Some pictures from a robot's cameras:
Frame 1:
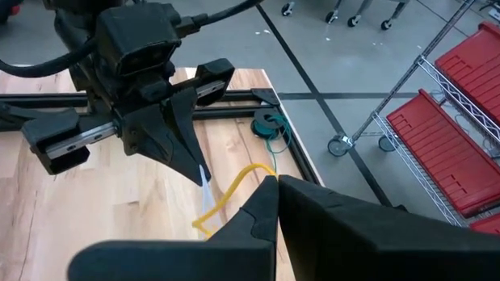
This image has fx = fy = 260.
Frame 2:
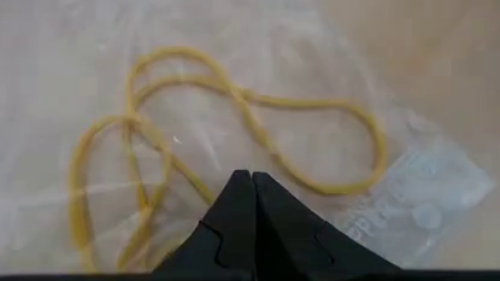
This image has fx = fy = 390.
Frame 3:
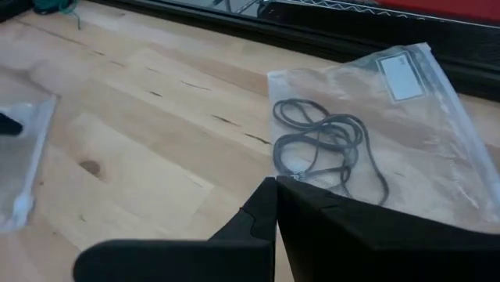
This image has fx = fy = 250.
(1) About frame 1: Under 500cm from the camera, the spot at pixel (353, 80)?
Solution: yes
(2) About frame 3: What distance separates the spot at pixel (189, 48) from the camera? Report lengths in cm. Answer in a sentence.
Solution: The distance from the camera to the spot at pixel (189, 48) is 32.2cm.
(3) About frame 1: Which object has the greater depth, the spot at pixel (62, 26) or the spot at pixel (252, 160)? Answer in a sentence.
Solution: When the spot at pixel (62, 26) and the spot at pixel (252, 160) are compared by camera distance, the farther is the spot at pixel (252, 160).
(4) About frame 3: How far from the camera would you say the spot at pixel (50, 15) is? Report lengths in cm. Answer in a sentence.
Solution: The distance from the camera to the spot at pixel (50, 15) is 43.4cm.
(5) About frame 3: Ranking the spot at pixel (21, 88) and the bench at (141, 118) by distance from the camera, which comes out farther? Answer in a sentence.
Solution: Measured from the camera, the farther of the spot at pixel (21, 88) and the bench at (141, 118) is the spot at pixel (21, 88).
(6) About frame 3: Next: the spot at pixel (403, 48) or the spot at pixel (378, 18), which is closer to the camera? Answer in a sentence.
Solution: Between the spot at pixel (403, 48) and the spot at pixel (378, 18), the one more in the foreground is the spot at pixel (403, 48).
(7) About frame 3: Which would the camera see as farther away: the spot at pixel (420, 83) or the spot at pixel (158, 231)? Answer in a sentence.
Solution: Measured from the camera, the farther of the spot at pixel (420, 83) and the spot at pixel (158, 231) is the spot at pixel (420, 83).
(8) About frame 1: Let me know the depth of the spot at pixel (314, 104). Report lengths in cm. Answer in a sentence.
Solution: The distance from the camera to the spot at pixel (314, 104) is 197.9cm.
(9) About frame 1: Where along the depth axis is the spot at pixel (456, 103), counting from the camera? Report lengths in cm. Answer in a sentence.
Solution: Seen from the camera, the spot at pixel (456, 103) lies at a depth of 100.0cm.
